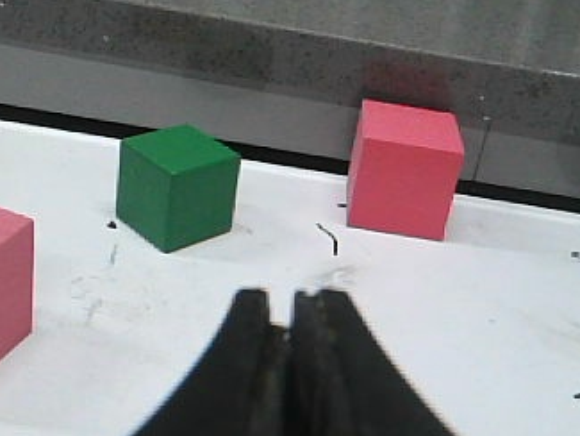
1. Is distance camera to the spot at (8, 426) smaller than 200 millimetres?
nope
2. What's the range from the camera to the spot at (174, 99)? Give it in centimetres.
approximately 57.5 centimetres
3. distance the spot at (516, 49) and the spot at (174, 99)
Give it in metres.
approximately 0.229 metres
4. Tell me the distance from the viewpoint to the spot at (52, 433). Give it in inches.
approximately 13.8 inches
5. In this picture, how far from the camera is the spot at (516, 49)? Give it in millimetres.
approximately 573 millimetres
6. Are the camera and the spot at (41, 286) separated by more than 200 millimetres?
yep
